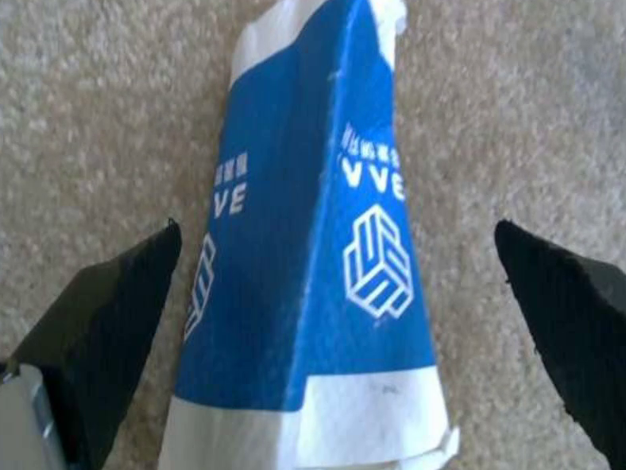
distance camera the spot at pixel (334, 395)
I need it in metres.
about 0.102 metres

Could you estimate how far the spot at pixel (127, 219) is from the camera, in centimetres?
about 12.6 centimetres

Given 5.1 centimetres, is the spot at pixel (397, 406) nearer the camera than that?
nope

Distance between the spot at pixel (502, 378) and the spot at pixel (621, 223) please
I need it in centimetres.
about 9.3 centimetres

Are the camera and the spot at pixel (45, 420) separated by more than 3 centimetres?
yep

